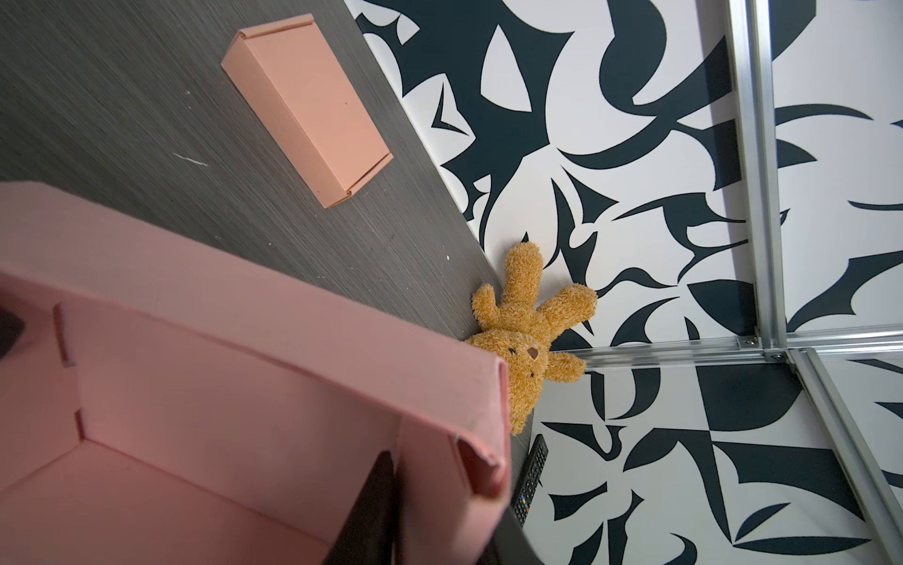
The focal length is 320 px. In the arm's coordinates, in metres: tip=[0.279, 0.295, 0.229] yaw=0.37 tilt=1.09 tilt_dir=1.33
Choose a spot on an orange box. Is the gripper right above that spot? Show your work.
Orange box: at (283, 69)
Where the gripper would land: (204, 433)
Offset right in the picture: about -0.009 m, after correcting for the viewing angle (in raw pixels, the point is right of the landing spot)
Offset up in the picture: about 0.294 m
Picture right, in the arm's axes = (cos(yaw), sin(yaw)) = (cos(0.37), sin(0.37)) = (0.932, 0.362)
Picture up, in the arm's axes = (-sin(yaw), cos(yaw)) = (-0.362, 0.932)
Move = offset right * picture right + offset up * picture up = -0.009 * (0.932, 0.362) + 0.294 * (-0.362, 0.932) = (-0.115, 0.271) m
New position = tip + move = (0.279, 0.295) + (-0.115, 0.271) = (0.164, 0.566) m
Length of the move = sqrt((-0.115)^2 + 0.271^2) = 0.294 m
Lined up (within 0.02 m)? 0.294 >= 0.02, so no
